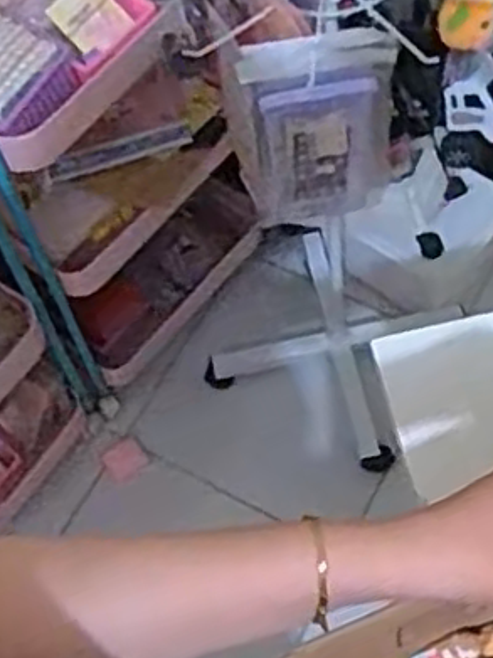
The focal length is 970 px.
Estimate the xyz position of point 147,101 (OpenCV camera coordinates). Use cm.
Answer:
(-13.5, -30.9, 132.4)

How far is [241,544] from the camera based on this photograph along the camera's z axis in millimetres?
448

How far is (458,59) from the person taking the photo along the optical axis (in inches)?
49.91

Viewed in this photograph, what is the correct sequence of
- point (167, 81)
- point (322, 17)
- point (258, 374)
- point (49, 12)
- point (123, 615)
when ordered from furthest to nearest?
point (258, 374) → point (167, 81) → point (49, 12) → point (322, 17) → point (123, 615)

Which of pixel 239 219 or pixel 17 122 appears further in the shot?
pixel 239 219

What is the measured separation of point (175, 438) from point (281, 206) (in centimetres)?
58.3

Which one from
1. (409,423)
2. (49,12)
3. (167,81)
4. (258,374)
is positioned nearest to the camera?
(409,423)

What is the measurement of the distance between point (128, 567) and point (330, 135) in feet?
2.052

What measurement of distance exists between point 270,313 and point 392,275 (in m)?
0.220

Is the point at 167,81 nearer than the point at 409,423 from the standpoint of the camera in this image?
No

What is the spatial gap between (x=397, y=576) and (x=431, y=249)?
104.4cm

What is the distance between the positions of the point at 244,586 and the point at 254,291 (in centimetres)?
122.9

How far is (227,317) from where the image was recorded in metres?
1.613

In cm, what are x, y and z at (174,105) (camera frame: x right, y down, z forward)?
(-9.8, -30.5, 132.6)

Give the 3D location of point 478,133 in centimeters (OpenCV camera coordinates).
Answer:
(32.3, -27.1, 134.9)

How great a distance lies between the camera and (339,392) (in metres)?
1.514

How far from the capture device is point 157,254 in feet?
4.857

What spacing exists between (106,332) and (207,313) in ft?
0.680

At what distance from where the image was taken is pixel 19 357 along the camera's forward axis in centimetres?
120.4

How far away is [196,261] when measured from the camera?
152.7cm

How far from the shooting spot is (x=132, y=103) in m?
1.321

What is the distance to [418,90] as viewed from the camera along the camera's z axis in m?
1.294

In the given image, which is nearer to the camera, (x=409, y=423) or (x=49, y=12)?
(x=409, y=423)
